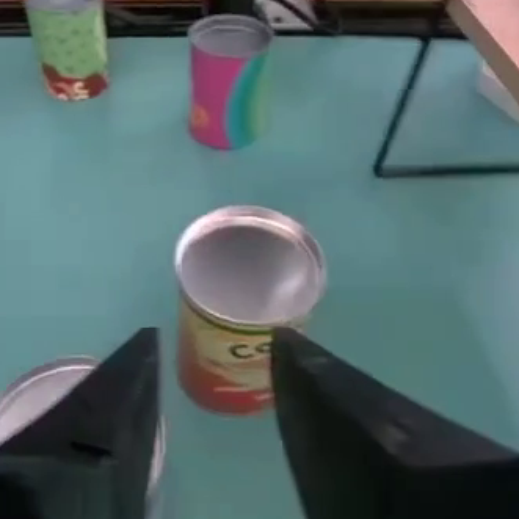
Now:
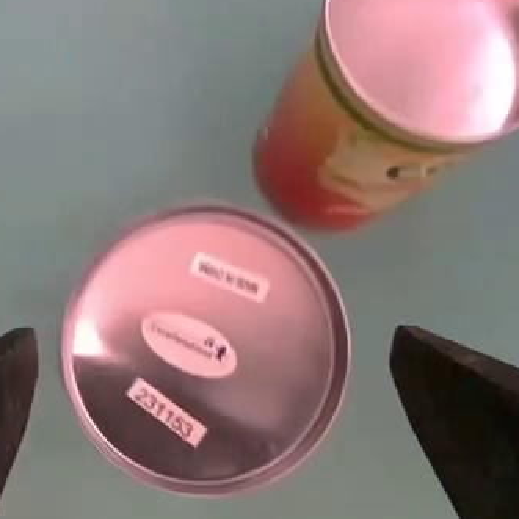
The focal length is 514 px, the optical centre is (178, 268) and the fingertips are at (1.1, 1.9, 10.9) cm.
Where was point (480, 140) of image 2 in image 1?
[289, 319]
